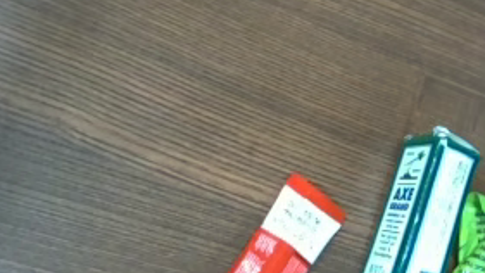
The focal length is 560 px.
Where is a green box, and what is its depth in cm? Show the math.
Position in the image: (415, 249)
Edges: (379, 221), (456, 246)
Apparent span = √((456 − 379)² + (246 − 221)²) = 81 px
True span ≈ 3.7 cm
Depth = focal length × true span / apparent span = 560 × 3.7 / 81 = 25.6 cm
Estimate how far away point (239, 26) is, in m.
0.278
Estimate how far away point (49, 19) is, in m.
0.255
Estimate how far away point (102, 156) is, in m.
0.254
